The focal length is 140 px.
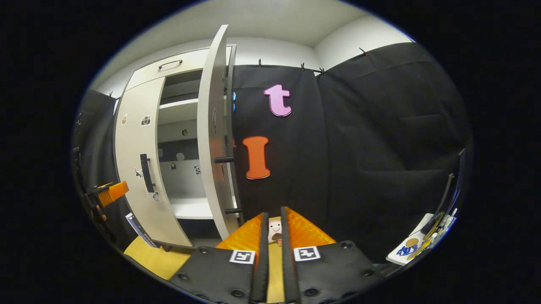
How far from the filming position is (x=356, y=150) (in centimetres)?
74.8

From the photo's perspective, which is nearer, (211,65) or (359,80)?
(211,65)

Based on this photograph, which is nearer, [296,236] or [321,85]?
[296,236]

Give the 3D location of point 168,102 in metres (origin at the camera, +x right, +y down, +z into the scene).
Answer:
(-0.550, -0.322, 0.519)

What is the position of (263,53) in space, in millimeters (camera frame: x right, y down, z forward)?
(-73, -1052, 896)

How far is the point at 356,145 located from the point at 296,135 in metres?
0.412

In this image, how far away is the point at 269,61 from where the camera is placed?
0.905 metres

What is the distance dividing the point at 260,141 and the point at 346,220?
90.6 centimetres

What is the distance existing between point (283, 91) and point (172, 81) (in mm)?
715

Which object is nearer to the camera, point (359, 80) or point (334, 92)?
point (359, 80)

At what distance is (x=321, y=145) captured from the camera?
0.923 m

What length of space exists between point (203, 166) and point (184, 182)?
1.935 feet

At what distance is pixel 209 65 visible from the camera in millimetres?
149

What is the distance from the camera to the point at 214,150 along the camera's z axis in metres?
0.199

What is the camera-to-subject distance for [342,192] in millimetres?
842

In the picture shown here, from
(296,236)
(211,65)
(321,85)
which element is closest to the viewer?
(296,236)

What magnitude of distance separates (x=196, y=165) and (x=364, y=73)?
3.948 ft

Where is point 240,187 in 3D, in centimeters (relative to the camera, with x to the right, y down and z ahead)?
(-18.9, 23.0, 80.4)

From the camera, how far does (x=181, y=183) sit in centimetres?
59.1

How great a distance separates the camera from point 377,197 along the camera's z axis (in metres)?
0.598

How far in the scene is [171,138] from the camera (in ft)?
1.847

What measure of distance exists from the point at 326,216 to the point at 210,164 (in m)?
1.132

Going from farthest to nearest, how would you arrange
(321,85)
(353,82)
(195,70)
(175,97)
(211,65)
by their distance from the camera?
(321,85) → (353,82) → (175,97) → (195,70) → (211,65)
